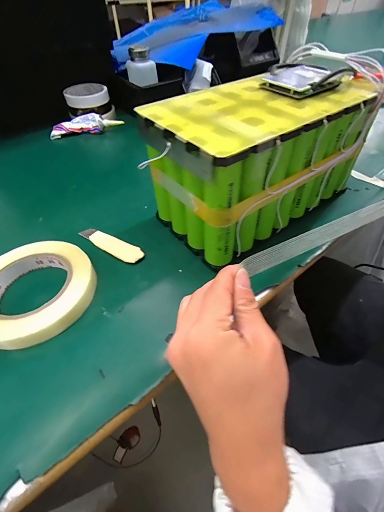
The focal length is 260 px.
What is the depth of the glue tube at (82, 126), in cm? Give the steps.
Edge pixels: (50, 132), (124, 122)
Physical size parallel to the image plane ≈ 16.0 cm
Size in the image = √((124 - 50)² + (132 - 122)²) = 75 px
Depth = focal length × physical size / size in the image = 260 × 16.0 / 75 = 55.5 cm
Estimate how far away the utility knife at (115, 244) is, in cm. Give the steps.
Edge pixels: (79, 232), (141, 259)
Physical size parallel to the image plane ≈ 8.7 cm
Size in the image = √((141 - 79)² + (259 - 232)²) = 68 px
Depth = focal length × physical size / size in the image = 260 × 8.7 / 68 = 33.3 cm
